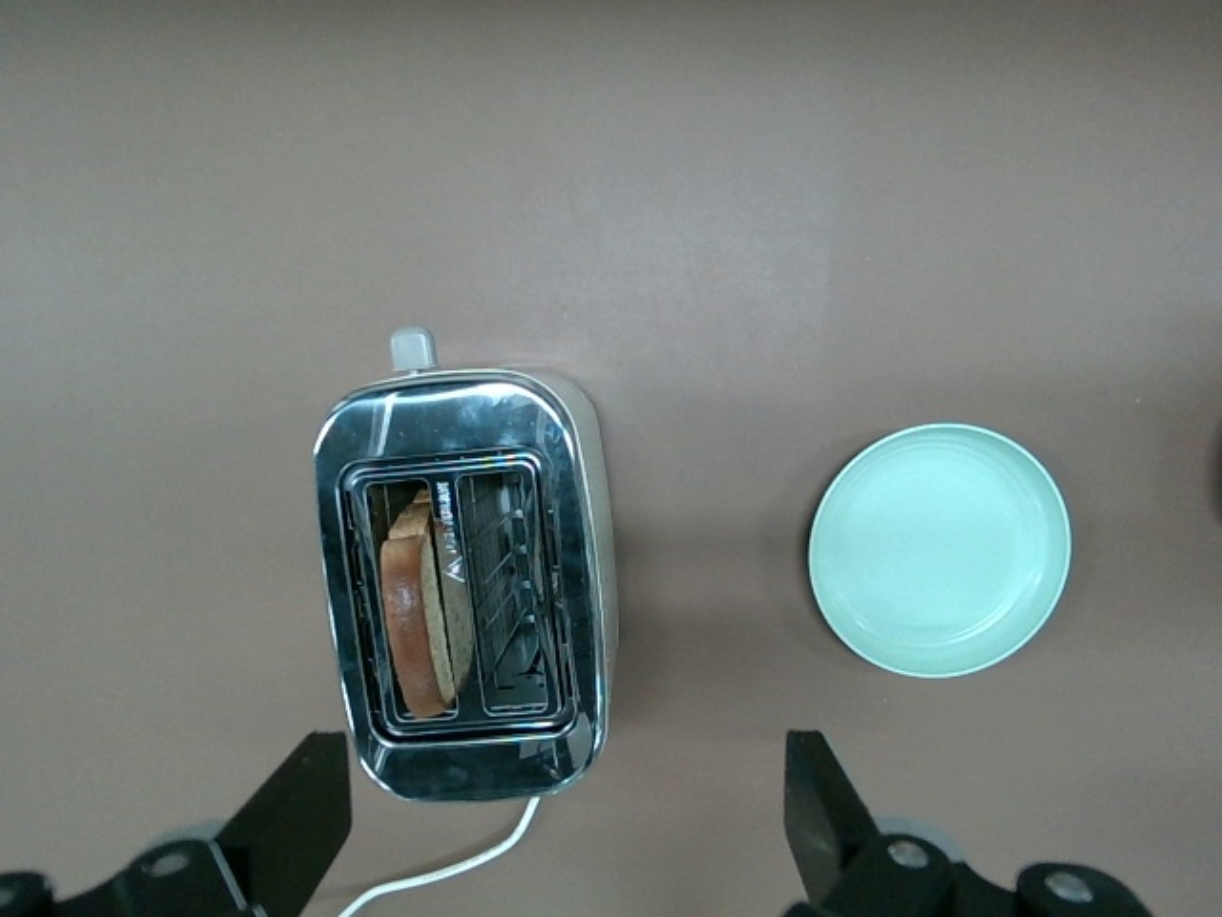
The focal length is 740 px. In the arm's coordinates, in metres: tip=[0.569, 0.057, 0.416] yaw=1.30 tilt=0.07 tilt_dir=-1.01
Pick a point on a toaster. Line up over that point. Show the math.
Toaster: pixel (468, 583)
Going straight down, the gripper lands at: (631, 468)
Offset right in the image ≈ -0.088 m
Offset up in the image ≈ -0.040 m
Image right, in the arm's axes = (cos(yaw), sin(yaw)) = (cos(1.30), sin(1.30)) = (0.267, 0.964)
Image up, in the arm's axes = (-sin(yaw), cos(yaw)) = (-0.964, 0.267)
Move = offset right × image right + offset up × image up = -0.088 × (0.267, 0.964) + (-0.040) × (-0.964, 0.267) = (0.015, -0.096) m
Goal = tip + move = (0.569, 0.057) + (0.015, -0.096) = (0.584, -0.039) m
Length of the move = √(0.015² + (-0.096)²) = 0.097 m
Lined up before moving (within 0.02 m)? 0.097 ≥ 0.02, so no
